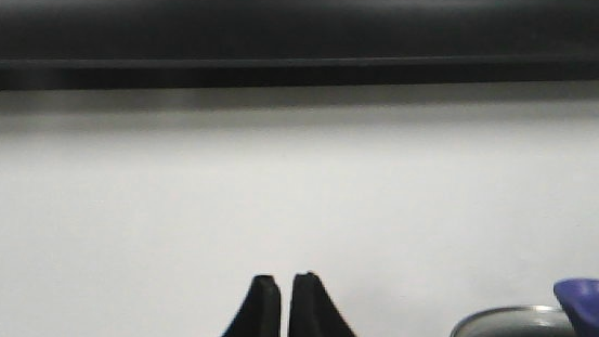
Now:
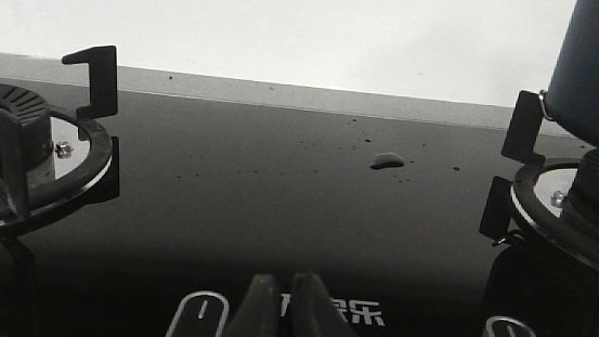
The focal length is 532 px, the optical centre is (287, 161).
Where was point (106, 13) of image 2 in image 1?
[31, 335]
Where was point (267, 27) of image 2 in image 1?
[194, 317]
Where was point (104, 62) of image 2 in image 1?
out of view
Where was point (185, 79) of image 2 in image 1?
out of view
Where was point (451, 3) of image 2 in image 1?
[363, 269]
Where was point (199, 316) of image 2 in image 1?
out of view
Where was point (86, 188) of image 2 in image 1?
out of view
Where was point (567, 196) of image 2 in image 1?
out of view
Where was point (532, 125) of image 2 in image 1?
out of view
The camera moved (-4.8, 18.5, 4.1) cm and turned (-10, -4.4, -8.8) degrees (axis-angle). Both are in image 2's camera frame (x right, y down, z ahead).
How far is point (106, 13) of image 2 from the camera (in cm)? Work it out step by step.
Same point in image 1: (31, 335)
Lens distortion: small
Without the rotation = (31, 335) rotated by (10, 4.4, 8.8) degrees = (72, 198)
Disparity in y = 198 - 13 = 185 px
Pixels from centre = 198 - 161 = 37 px
Depth = (focal length * move down - pixels from centre * move ahead) / disparity = (532 * 18.5 - 37 * 4.1) / 185 = (9842 - 151.7) / 185 = 9690.3 / 185 = 52.4 cm
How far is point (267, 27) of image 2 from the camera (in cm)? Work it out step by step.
Same point in image 1: (194, 317)
Lens distortion: small
Without the rotation = (194, 317) rotated by (10, 4.4, 8.8) degrees = (223, 207)
Disparity in y = 207 - 27 = 180 px
Pixels from centre = 207 - 161 = 46 px
Depth = (focal length * move down - pixels from centre * move ahead) / disparity = (532 * 18.5 - 46 * 4.1) / 180 = (9842 - 188.6) / 180 = 9653.4 / 180 = 53.6 cm
